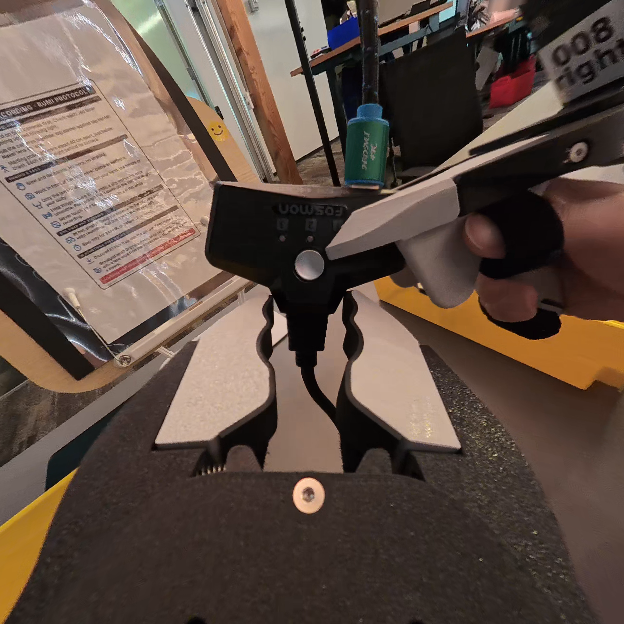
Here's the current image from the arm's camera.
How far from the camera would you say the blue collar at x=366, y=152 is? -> 11.5 centimetres.
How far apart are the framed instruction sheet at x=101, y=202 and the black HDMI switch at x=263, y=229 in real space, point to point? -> 27.9 centimetres.
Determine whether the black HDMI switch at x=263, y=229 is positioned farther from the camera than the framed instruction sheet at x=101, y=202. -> No.
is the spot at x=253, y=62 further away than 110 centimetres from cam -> Yes.
